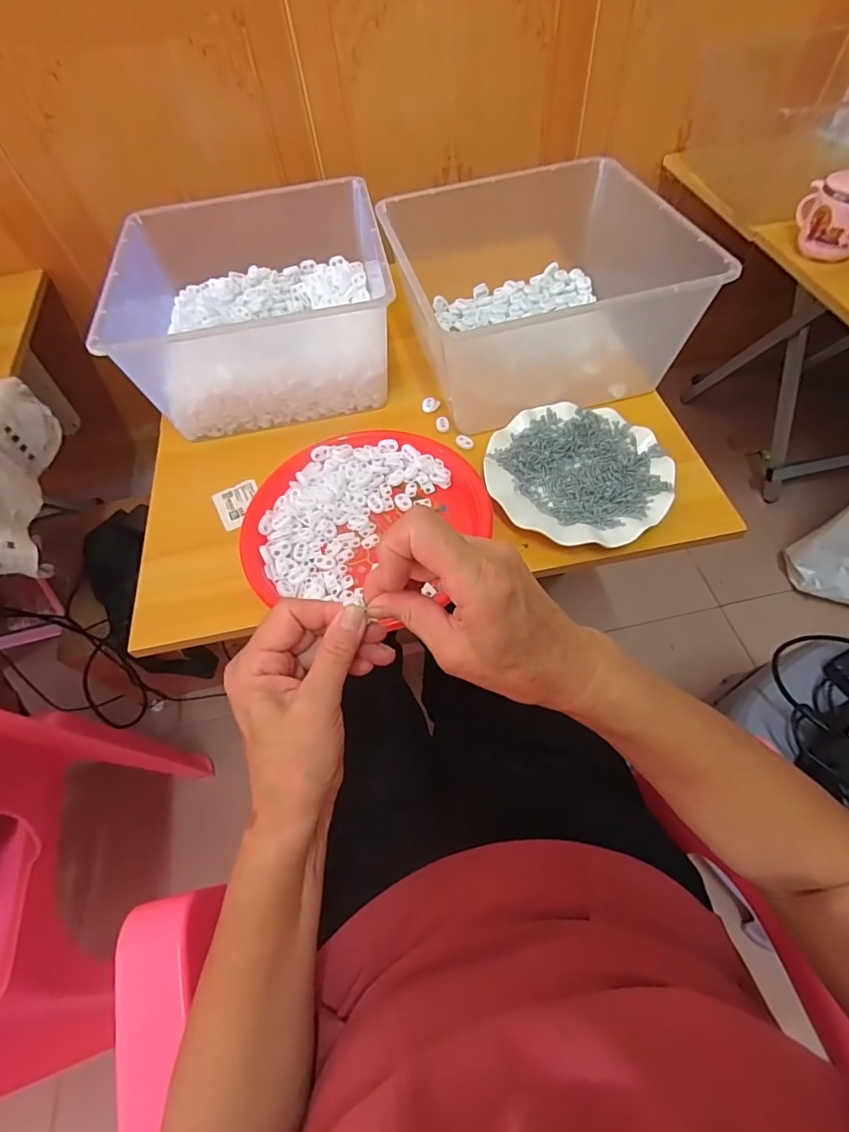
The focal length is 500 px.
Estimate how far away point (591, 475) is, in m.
0.51
